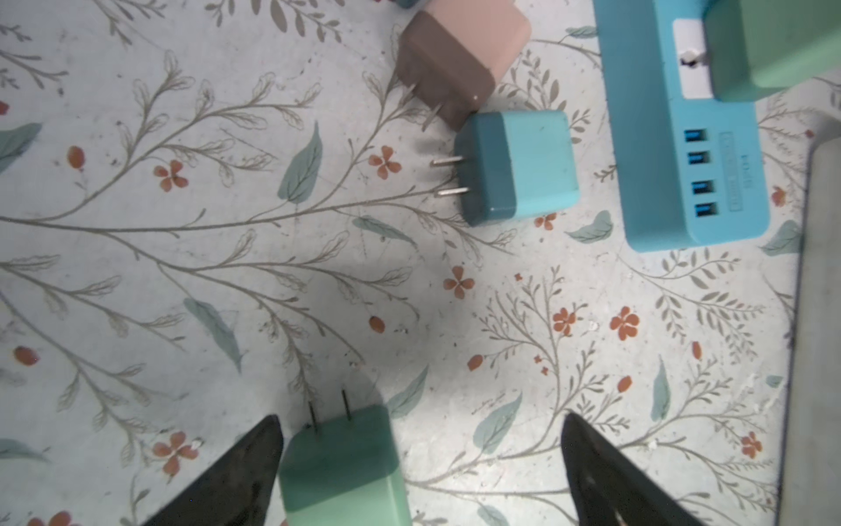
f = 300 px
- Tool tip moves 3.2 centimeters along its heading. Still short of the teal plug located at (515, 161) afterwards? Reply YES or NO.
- YES
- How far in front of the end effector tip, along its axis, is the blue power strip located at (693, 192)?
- Approximately 7.1 centimeters
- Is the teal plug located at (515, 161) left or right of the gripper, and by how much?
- Right by 3.9 centimeters
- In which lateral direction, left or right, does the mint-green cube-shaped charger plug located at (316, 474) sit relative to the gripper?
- Left
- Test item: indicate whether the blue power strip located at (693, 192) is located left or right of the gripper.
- Right
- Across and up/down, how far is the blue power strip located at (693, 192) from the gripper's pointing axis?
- Right by 12.6 centimeters and up by 5.4 centimeters
